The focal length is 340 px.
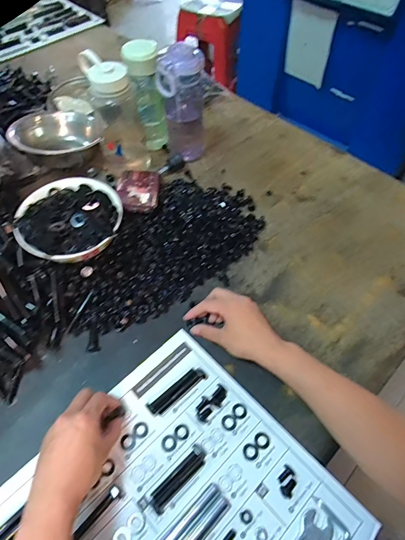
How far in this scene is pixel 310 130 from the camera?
1870mm

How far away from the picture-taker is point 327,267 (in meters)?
0.593

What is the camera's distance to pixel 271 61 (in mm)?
1667

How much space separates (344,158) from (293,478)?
24.29 inches

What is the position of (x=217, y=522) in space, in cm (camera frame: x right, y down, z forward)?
(1.7, 28.6, 38.6)

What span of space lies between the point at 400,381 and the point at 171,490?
3.647 feet

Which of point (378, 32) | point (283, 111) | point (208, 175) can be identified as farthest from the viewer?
point (283, 111)

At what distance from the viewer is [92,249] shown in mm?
445

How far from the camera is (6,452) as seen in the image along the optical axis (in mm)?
450

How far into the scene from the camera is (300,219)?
0.647m

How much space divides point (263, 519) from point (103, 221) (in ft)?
1.359

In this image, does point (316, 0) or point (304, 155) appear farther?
point (316, 0)

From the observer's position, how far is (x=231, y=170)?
2.359 ft

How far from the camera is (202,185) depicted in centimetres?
70.0

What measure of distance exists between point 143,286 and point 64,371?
0.163m

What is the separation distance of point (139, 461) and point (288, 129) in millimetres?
731

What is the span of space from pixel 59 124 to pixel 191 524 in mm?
762

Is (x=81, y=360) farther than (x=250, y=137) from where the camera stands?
No

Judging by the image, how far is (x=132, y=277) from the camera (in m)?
0.523

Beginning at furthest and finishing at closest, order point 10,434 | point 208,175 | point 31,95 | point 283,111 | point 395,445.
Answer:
point 283,111
point 31,95
point 208,175
point 10,434
point 395,445

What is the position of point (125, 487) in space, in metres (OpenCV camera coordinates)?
(-0.092, 0.261, 0.408)

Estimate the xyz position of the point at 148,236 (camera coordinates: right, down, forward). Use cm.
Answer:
(-8.8, -5.4, 55.1)

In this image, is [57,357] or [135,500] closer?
[135,500]
